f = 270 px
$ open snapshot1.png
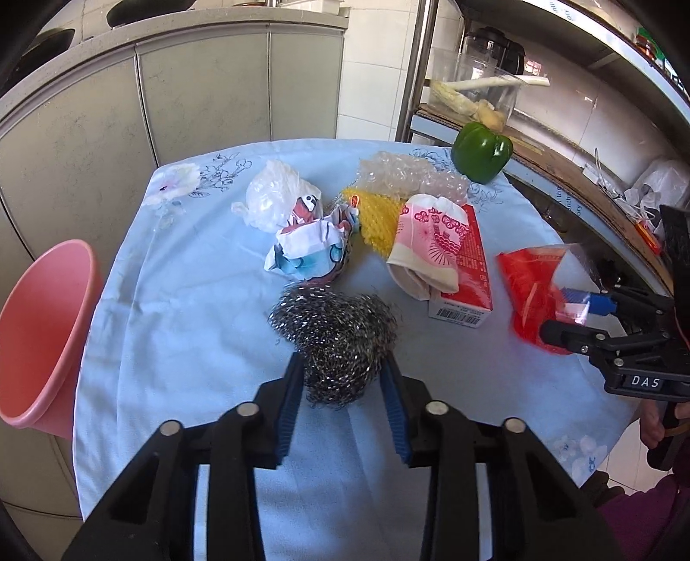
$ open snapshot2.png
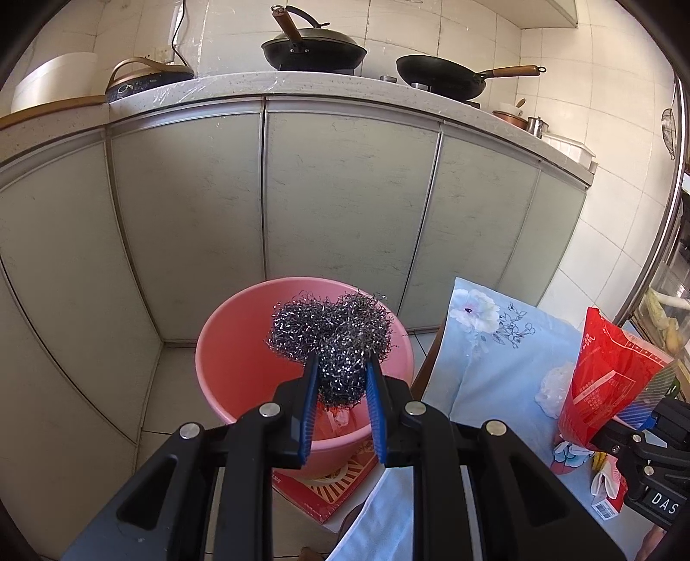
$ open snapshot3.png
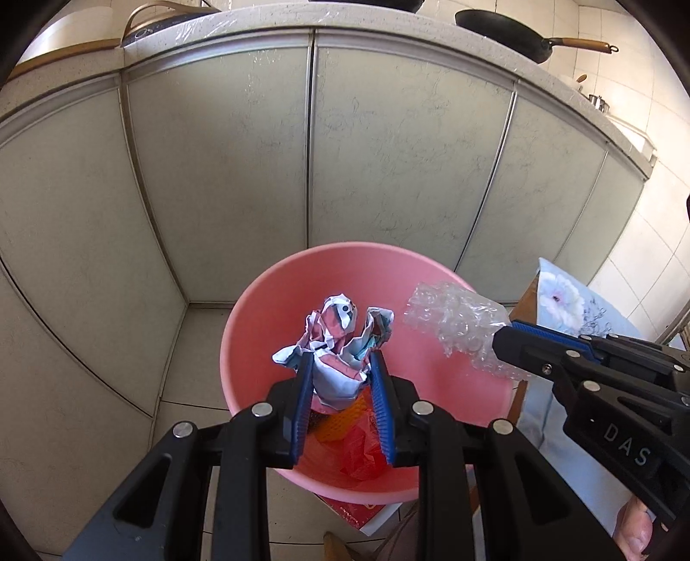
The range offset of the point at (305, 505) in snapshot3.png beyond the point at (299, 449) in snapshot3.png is 33 cm.
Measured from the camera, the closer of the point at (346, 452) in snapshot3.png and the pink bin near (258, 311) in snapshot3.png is the pink bin near (258, 311) in snapshot3.png.
